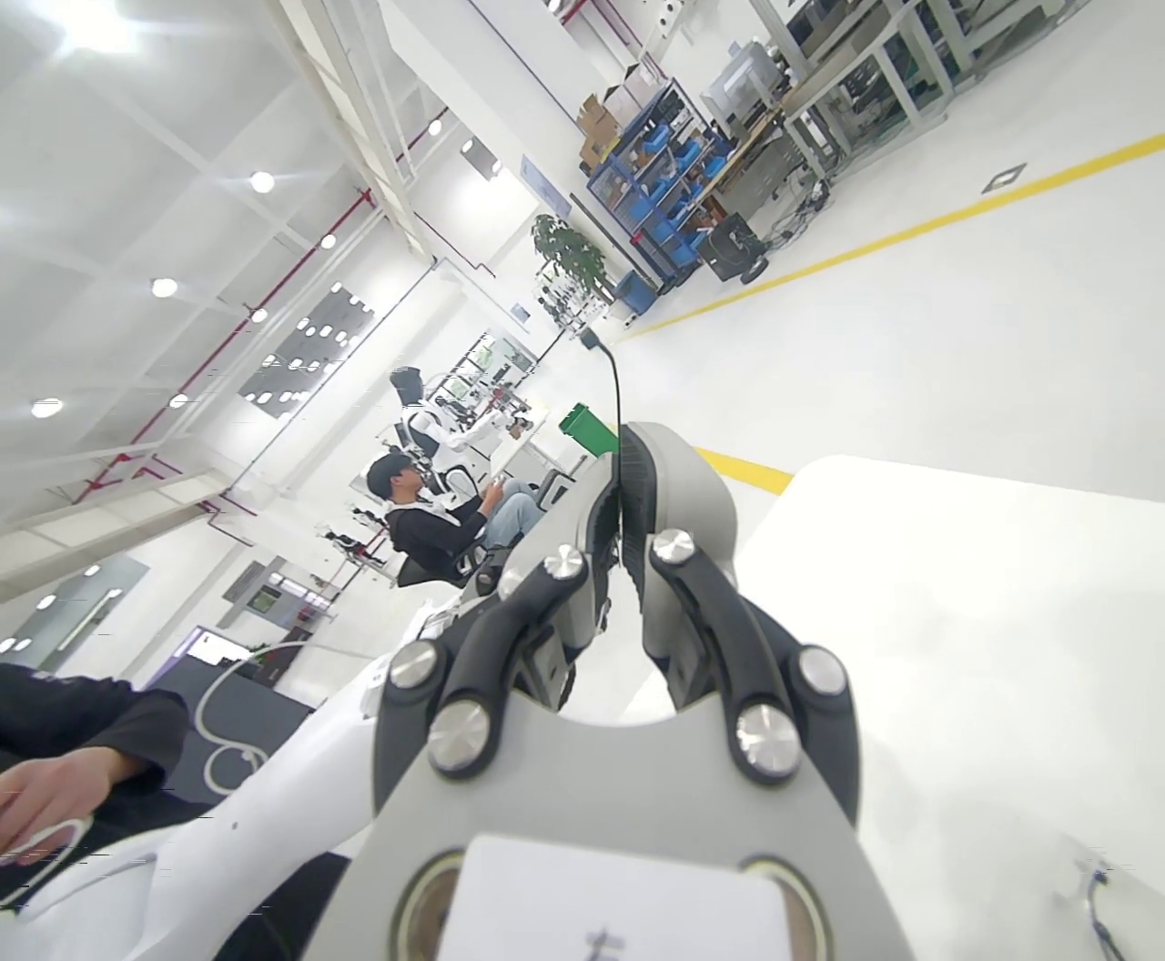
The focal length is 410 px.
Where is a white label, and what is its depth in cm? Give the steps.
Pixel: (528, 899)
Edges: (454, 897), (782, 897)
Span in pixels = 782 - 454 = 328 px
True span ~ 3.7 cm
Distance from the camera = focal length * true span / span in pixels = 410 * 3.7 / 328 = 4.6 cm
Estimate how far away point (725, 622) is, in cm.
7.4
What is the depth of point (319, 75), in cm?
406.2
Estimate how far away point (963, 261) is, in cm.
160.1
